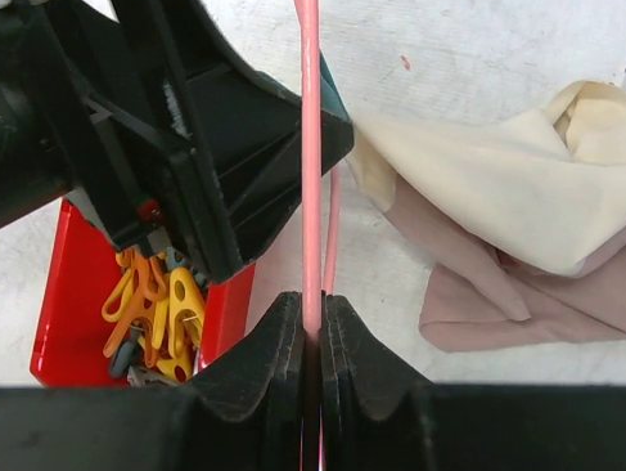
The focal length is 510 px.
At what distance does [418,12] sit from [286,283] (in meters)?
0.218

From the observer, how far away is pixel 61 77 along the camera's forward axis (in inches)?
4.90

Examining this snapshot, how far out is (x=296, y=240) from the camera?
36.4cm

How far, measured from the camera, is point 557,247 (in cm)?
26.3

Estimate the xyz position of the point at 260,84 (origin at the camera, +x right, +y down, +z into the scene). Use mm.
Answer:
(-15, -44, 147)

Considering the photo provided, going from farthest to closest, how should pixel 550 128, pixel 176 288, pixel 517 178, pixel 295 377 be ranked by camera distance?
pixel 176 288 → pixel 550 128 → pixel 517 178 → pixel 295 377

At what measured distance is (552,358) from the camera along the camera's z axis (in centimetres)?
32.2

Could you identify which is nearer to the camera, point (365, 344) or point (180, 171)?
point (365, 344)

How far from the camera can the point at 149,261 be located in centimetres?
35.0

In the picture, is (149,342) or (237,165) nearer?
(237,165)

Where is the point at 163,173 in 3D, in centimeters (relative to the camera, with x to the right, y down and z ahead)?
(-4.0, -1.7, 13.4)

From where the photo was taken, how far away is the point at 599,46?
334 millimetres

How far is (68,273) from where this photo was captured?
32.5 centimetres

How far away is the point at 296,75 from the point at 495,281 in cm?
20.6

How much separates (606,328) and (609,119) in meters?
0.130

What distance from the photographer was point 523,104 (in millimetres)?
341

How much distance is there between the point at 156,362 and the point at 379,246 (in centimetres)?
17.4

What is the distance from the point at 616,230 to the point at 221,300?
22.2 cm

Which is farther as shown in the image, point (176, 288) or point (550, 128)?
point (176, 288)

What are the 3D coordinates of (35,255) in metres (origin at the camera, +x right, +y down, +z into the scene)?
(-0.227, 0.016, 0.411)

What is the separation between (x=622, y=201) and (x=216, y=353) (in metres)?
0.242

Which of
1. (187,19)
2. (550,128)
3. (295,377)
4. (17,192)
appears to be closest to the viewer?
(295,377)

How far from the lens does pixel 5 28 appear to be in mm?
113
